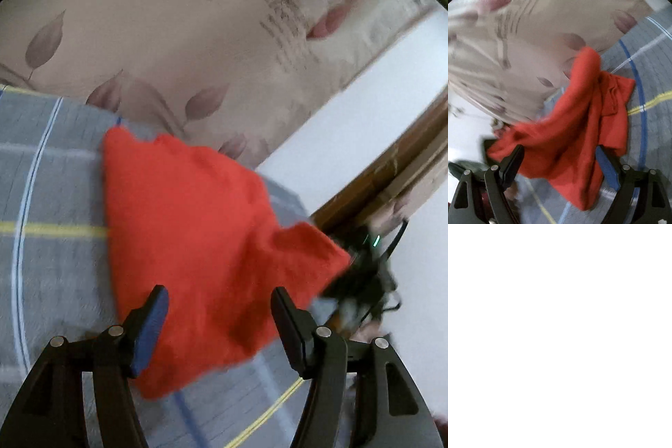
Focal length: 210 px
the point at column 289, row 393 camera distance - 18.5 cm
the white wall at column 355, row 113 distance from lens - 45.0 cm
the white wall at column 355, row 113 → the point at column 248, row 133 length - 34.3 cm
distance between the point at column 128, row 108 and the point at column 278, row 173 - 42.0 cm
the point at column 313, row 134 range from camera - 47.5 cm
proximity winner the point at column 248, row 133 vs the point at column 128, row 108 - The point at column 128, row 108
